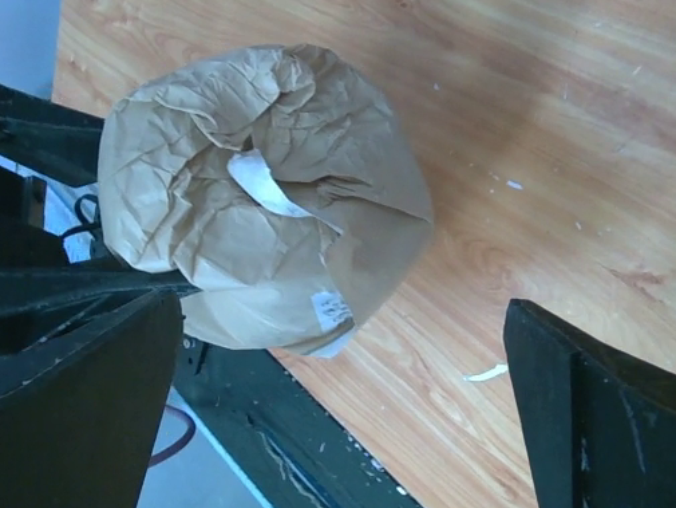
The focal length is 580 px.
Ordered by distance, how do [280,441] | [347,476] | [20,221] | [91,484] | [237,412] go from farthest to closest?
[237,412] → [280,441] → [347,476] → [20,221] → [91,484]

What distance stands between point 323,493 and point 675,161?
0.330 m

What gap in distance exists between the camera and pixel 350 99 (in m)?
0.213

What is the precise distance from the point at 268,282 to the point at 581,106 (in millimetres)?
172

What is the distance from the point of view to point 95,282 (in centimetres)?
21.5

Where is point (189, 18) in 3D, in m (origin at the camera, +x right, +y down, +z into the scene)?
(-0.116, -0.184, 0.447)

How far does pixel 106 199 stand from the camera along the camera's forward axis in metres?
0.210

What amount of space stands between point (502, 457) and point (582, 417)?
24.9 centimetres

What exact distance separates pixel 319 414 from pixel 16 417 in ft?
1.163

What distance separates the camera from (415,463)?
36.8cm

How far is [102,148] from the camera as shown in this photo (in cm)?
21.3

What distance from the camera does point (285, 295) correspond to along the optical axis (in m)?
0.195

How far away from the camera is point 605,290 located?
268 mm

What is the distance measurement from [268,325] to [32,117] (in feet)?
0.411

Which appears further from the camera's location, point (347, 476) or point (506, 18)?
point (347, 476)

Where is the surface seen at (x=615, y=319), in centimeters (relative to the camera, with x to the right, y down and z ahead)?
(13.2, 3.1, 26.7)

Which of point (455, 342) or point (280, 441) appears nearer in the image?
point (455, 342)

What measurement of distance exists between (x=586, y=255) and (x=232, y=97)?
0.180 m

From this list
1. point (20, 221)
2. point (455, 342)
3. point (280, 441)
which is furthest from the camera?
point (280, 441)

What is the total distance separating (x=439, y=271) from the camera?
0.331 meters

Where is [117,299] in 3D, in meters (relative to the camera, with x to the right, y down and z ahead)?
(-0.084, 0.017, 0.223)

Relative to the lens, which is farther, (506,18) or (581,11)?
(506,18)

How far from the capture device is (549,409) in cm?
11.2
